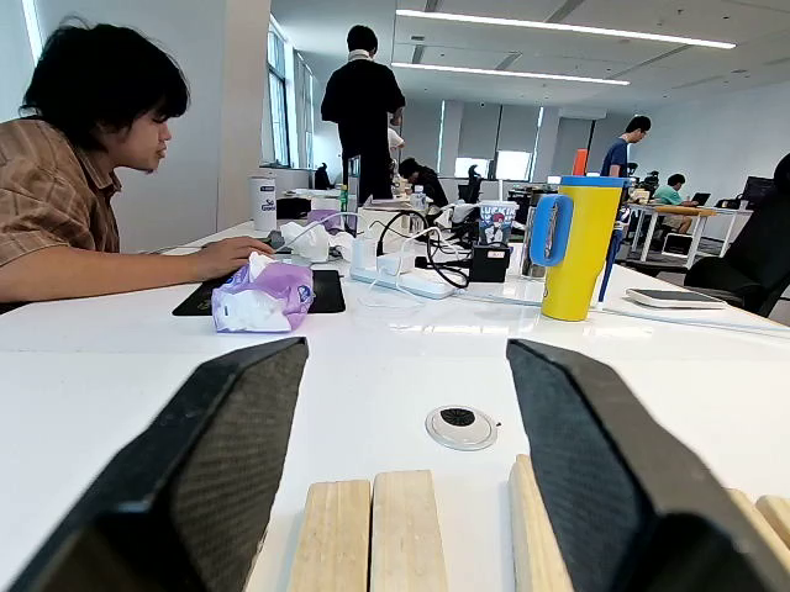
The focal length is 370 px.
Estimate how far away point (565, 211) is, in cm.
52.3
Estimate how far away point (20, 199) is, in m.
0.54
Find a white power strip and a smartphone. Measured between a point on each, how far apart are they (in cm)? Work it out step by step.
White power strip: at (421, 283), depth ≈ 66.6 cm
Smartphone: at (659, 299), depth ≈ 65.4 cm
Offset across the image ≈ 41.6 cm
Depth offset = 66.6 − 65.4 = 1.2 cm
Distance = √(offset across the image² + depth offset²) = √(41.6² + 1.2²) = 41.6 cm
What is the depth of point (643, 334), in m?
0.54
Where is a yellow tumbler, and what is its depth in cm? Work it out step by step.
Pixel: (585, 202)
Edge pixels: (548, 316), (586, 177)
Span in pixels = √((586 − 548)² + (316 − 177)²) = 144 px
Actual span ≈ 20.6 cm
Depth = focal length × actual span ÷ span in pixels = 370 × 20.6 ÷ 144 = 52.9 cm
